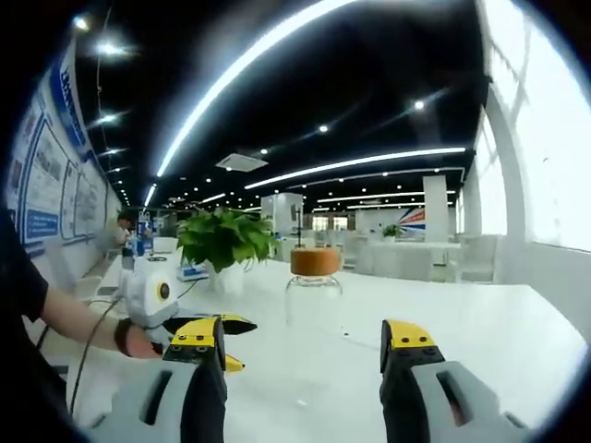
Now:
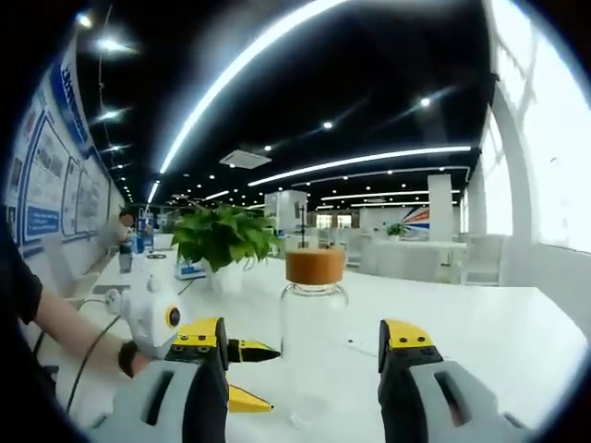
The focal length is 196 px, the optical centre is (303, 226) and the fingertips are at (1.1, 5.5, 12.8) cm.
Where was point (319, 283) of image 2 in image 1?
[319, 275]
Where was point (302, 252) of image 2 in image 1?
[301, 250]
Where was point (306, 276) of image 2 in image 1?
[307, 268]
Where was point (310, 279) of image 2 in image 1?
[311, 271]
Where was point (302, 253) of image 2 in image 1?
[301, 251]
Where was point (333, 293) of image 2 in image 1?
[330, 284]
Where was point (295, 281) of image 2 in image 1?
[299, 274]
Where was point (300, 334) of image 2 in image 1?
[300, 323]
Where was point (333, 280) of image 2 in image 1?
[331, 271]
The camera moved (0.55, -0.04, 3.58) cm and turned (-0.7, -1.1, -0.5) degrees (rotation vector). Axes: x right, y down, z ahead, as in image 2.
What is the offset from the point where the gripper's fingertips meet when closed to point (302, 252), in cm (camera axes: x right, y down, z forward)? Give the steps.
In image 1: (301, 250)
Lens distortion: small
Without the rotation = (301, 250) rotated by (0.7, 1.1, 0.5) degrees = (305, 248)
Parallax in y = 248 − 252 = -4 px, too small to triangulate
Depth ≈ 15.3 cm
Right of the camera = (x − centre x) × depth ÷ focal length = (302 − 303) × 15.3 ÷ 196 = -0.1 cm
Down from the camera = (y − centre y) × depth ÷ focal length = (252 − 226) × 15.3 ÷ 196 = 2.0 cm
From the fingertips = (right, down, depth) − fingertips = (-0.1, 2.0, 15.3) − (1.1, 5.5, 12.8) = (-1.2, -3.5, 2.5) cm
Would the fingertips close on that exact spot? no
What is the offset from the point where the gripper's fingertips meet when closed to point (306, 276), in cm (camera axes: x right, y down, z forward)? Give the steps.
In image 1: (307, 268)
Lens distortion: small
Without the rotation = (307, 268) rotated by (0.7, 1.1, 0.5) degrees = (310, 266)
Parallax in y = 266 − 276 = -10 px
Pixels from centre = 266 − 226 = 40 px
Depth = (focal length × move down − pixels from centre × move ahead) ÷ parallax = (196 × (-0.04) − 40 × 3.58) ÷ (-10) = (-7.84 − 143.2) ÷ (-10) = -151.04 ÷ (-10) = 15.1 cm
Right of the camera = (x − centre x) × depth ÷ focal length = (306 − 303) × 15.1 ÷ 196 = 0.2 cm
Down from the camera = (y − centre y) × depth ÷ focal length = (276 − 226) × 15.1 ÷ 196 = 3.9 cm
From the fingertips = (right, down, depth) − fingertips = (0.2, 3.9, 15.1) − (1.1, 5.5, 12.8) = (-0.9, -1.6, 2.3) cm
Would the fingertips close on that exact spot? no
